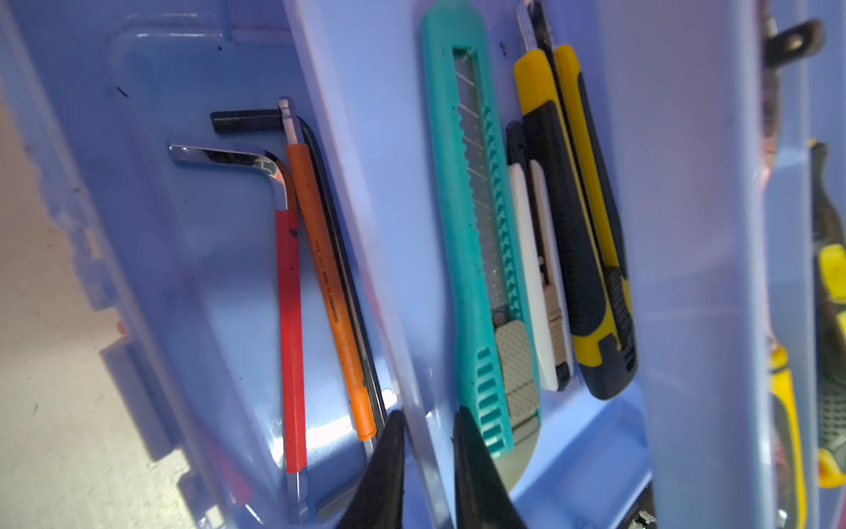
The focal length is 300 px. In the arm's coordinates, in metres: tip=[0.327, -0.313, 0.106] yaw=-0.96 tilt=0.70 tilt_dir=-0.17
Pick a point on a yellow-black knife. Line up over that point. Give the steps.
Yellow-black knife: at (571, 230)
Going straight down, the gripper lands at: (423, 430)
Error right in the image ~ 0.069 m
Error up in the image ~ 0.062 m
Image right, in the arm's axes = (cos(yaw), sin(yaw)) = (cos(-0.96), sin(-0.96)) = (0.574, -0.819)
Image up, in the arm's axes = (-sin(yaw), cos(yaw)) = (0.819, 0.574)
Move = error right * image right + error up * image up = 0.069 * (0.574, -0.819) + 0.062 * (0.819, 0.574) = (0.090, -0.021) m
Goal = tip + move = (0.327, -0.313) + (0.090, -0.021) = (0.417, -0.334) m
Distance to move = sqrt(0.090**2 + (-0.021)**2) = 0.092 m
Lined up to begin with (within 0.02 m)? 0.092 >= 0.02, so no
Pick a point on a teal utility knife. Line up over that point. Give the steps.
Teal utility knife: at (476, 230)
Going straight down, the gripper lands at: (423, 430)
Error right in the image ~ 0.017 m
Error up in the image ~ 0.059 m
Image right, in the arm's axes = (cos(yaw), sin(yaw)) = (cos(-0.96), sin(-0.96)) = (0.574, -0.819)
Image up, in the arm's axes = (-sin(yaw), cos(yaw)) = (0.819, 0.574)
Move = error right * image right + error up * image up = 0.017 * (0.574, -0.819) + 0.059 * (0.819, 0.574) = (0.058, 0.020) m
Goal = tip + move = (0.327, -0.313) + (0.058, 0.020) = (0.385, -0.293) m
Distance to move = sqrt(0.058**2 + 0.020**2) = 0.061 m
Lined up to begin with (within 0.02 m)? 0.061 >= 0.02, so no
